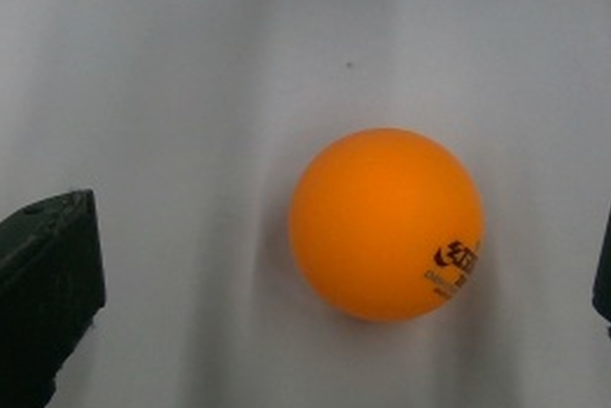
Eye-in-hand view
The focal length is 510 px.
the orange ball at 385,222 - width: 37mm.
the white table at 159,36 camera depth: 149mm.
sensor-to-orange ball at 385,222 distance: 93mm.
